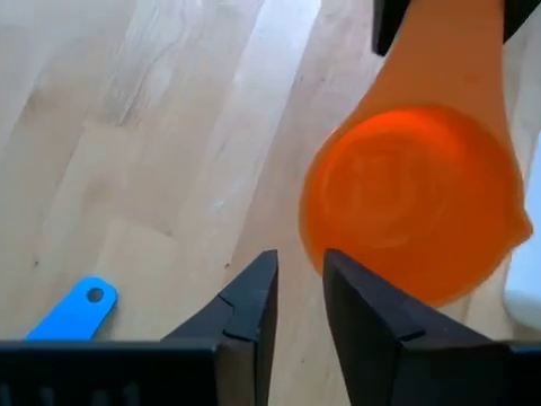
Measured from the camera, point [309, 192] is 13 centimeters away.
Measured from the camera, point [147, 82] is 29 centimeters away.
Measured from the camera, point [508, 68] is 32 centimeters away.
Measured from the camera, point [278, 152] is 29 centimeters away.
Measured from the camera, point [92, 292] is 26 centimeters away.
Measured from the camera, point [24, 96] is 28 centimeters away.
